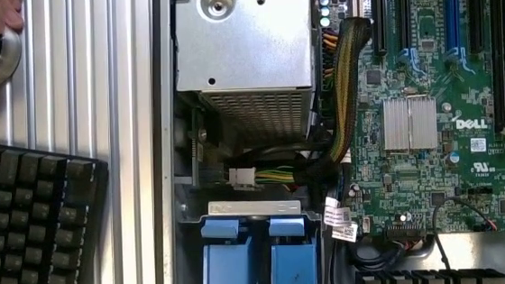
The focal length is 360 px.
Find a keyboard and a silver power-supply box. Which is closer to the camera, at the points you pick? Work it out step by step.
Keyboard: at (50, 194), depth ≈ 29.7 cm
Silver power-supply box: at (243, 19), depth ≈ 16.1 cm
Depths: 16.1 < 29.7
Answer: silver power-supply box
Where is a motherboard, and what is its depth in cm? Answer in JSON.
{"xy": [464, 113], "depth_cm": 29.8}
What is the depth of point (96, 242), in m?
0.329
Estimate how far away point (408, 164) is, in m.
0.299
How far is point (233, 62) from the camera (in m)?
0.160
